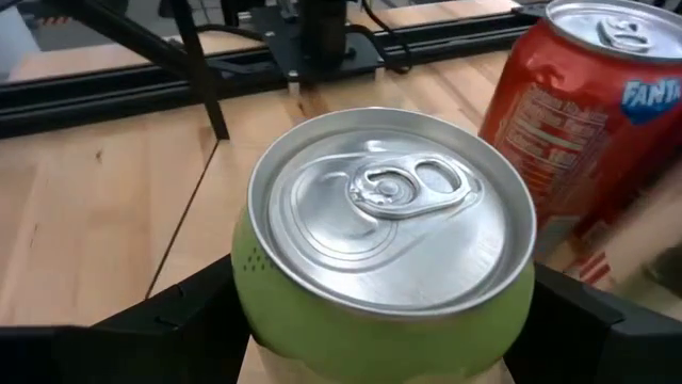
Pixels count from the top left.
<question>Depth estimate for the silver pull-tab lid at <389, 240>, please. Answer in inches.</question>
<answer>2.6 in</answer>
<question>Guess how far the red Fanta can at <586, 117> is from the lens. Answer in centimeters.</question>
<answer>12.4 cm</answer>
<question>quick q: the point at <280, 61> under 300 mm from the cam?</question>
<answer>Nope</answer>
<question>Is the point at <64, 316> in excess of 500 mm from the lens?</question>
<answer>Nope</answer>
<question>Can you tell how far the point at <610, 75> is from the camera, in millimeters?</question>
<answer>117 mm</answer>
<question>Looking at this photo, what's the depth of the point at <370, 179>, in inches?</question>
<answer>3.0 in</answer>
